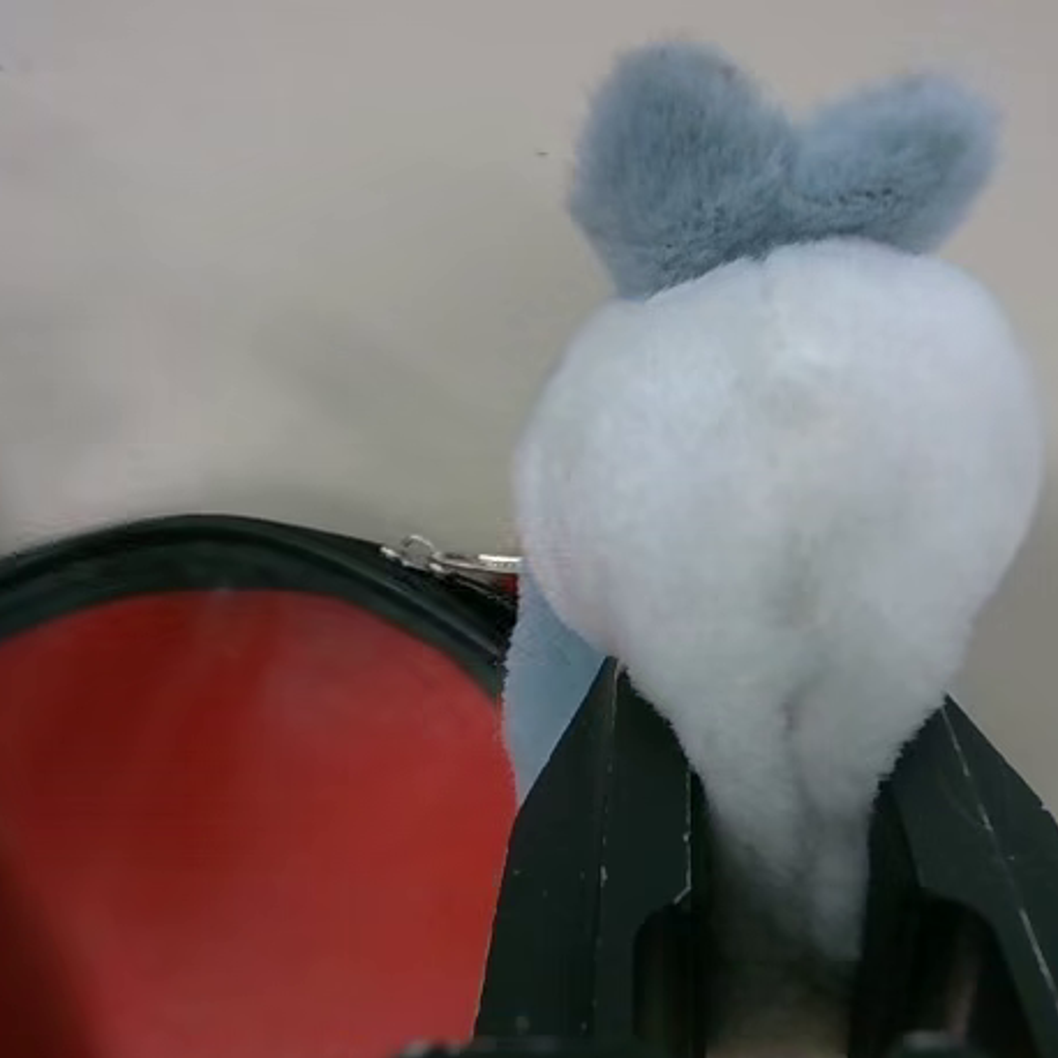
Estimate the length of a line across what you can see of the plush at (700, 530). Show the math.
Real span ≈ 3.7 cm
Opposite edges: (517, 492), (992, 591)
Span in pixels = √((992 − 517)² + (591 − 492)²) = 485 px
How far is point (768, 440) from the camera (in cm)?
6.2
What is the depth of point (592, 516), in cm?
6.5
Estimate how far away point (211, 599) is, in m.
0.167
